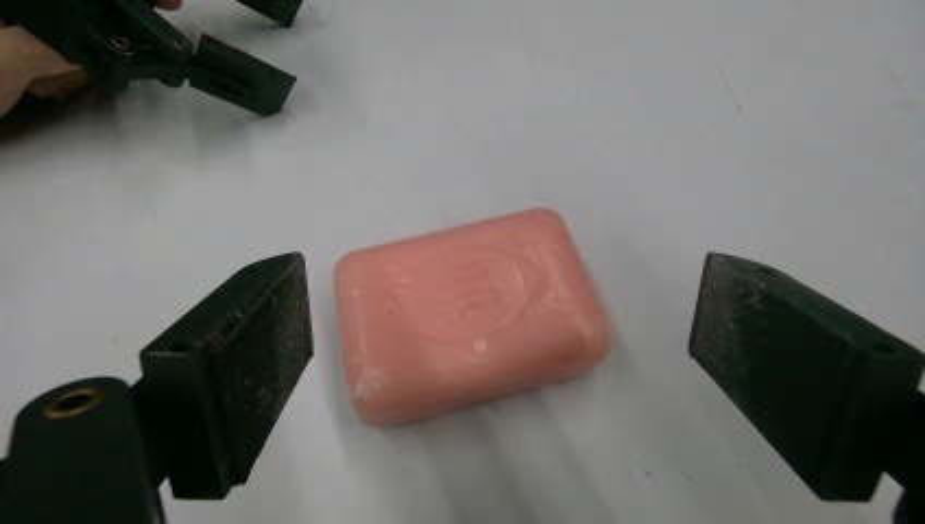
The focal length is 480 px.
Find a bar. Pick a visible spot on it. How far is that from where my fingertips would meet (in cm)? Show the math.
Where the fingertips would meet: at (499, 289), depth ≈ 11.2 cm
Bar: at (470, 313), depth ≈ 13.6 cm
Ahead = object depth - fingertip depth = 13.6 - 11.2 = 2.4 cm
Right of the fingertips ≈ -0.6 cm
Down from the fingertips ≈ 0.8 cm
Distance = √(ahead² + right² + down²) = √(2.4² + (-0.6)² + 0.8²) = 2.6 cm
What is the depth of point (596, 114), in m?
0.215
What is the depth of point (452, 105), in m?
0.225
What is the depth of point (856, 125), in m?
0.203
